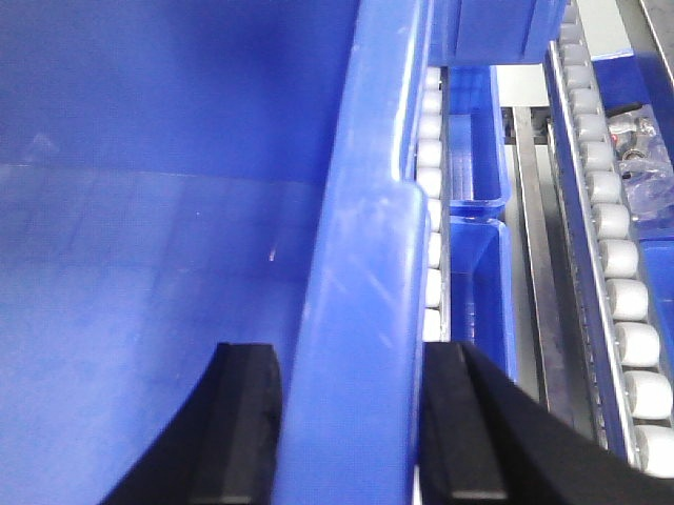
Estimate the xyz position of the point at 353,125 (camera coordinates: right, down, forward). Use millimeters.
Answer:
(4, -25, 119)

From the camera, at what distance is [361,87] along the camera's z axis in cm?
12.4

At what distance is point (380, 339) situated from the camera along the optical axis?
0.10 m

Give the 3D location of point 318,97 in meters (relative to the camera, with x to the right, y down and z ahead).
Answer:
(-0.008, -0.065, 0.245)

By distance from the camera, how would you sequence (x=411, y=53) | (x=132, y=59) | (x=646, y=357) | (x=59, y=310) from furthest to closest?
(x=646, y=357), (x=59, y=310), (x=132, y=59), (x=411, y=53)

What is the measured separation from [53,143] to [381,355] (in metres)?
0.29

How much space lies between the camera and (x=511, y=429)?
3.08 inches

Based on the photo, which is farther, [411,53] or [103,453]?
[103,453]

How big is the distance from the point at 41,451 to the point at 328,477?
23.9cm

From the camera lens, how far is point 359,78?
0.414 feet

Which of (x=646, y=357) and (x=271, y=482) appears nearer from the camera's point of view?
(x=271, y=482)

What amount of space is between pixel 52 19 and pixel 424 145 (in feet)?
1.22

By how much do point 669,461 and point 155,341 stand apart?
303mm

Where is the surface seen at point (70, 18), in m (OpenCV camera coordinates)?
(-0.115, -0.094, 0.226)

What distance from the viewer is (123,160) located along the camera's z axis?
0.32 m

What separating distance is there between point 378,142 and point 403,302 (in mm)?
39

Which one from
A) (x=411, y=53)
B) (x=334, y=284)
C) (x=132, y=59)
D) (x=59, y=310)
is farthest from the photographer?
(x=59, y=310)

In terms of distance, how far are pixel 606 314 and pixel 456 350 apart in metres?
0.32

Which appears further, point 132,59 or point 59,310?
point 59,310

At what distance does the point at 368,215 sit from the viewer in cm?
11.0

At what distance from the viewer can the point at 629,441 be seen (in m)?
0.32

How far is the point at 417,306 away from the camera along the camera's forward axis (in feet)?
0.33

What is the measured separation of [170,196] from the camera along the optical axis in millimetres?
319
